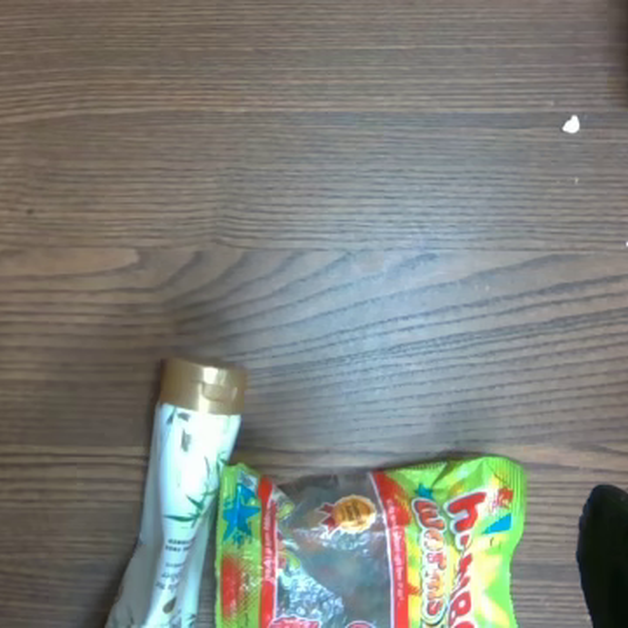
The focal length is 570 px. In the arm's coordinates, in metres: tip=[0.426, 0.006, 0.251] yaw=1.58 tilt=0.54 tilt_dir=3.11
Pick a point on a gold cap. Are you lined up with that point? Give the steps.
Gold cap: at (204, 384)
Where the gripper would land: (263, 404)
Error right in the image: about -0.032 m
Error up in the image: about 0.014 m
Image right, in the arm's axes = (cos(yaw), sin(yaw)) = (cos(1.58), sin(1.58)) = (-0.009, 1.000)
Image up, in the arm's axes = (-sin(yaw), cos(yaw)) = (-1.000, -0.009)
Move = error right * image right + error up * image up = -0.032 * (-0.009, 1.000) + 0.014 * (-1.000, -0.009) = (-0.014, -0.032) m
Goal = tip + move = (0.426, 0.006) + (-0.014, -0.032) = (0.412, -0.026) m
Distance to move = sqrt((-0.014)^2 + (-0.032)^2) = 0.035 m
Lined up (within 0.02 m)? 0.035 >= 0.02, so no
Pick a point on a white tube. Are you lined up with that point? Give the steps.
White tube: at (196, 424)
Where the gripper would land: (263, 404)
Error right in the image: about -0.036 m
Error up in the image: about -0.007 m
Image right, in the arm's axes = (cos(yaw), sin(yaw)) = (cos(1.58), sin(1.58)) = (-0.009, 1.000)
Image up, in the arm's axes = (-sin(yaw), cos(yaw)) = (-1.000, -0.009)
Move = error right * image right + error up * image up = -0.036 * (-0.009, 1.000) + (-0.007) * (-1.000, -0.009) = (0.007, -0.036) m
Goal = tip + move = (0.426, 0.006) + (0.007, -0.036) = (0.433, -0.030) m
Distance to move = sqrt(0.007^2 + (-0.036)^2) = 0.037 m
Lined up (within 0.02 m)? 0.037 >= 0.02, so no
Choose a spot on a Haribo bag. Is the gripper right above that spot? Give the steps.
Haribo bag: at (360, 550)
Where the gripper would land: (263, 404)
Error right in the image: about 0.052 m
Error up in the image: about -0.075 m
Image right, in the arm's axes = (cos(yaw), sin(yaw)) = (cos(1.58), sin(1.58)) = (-0.009, 1.000)
Image up, in the arm's axes = (-sin(yaw), cos(yaw)) = (-1.000, -0.009)
Move = error right * image right + error up * image up = 0.052 * (-0.009, 1.000) + (-0.075) * (-1.000, -0.009) = (0.075, 0.053) m
Goal = tip + move = (0.426, 0.006) + (0.075, 0.053) = (0.501, 0.059) m
Distance to move = sqrt(0.075^2 + 0.053^2) = 0.092 m
Lined up (within 0.02 m)? 0.092 >= 0.02, so no
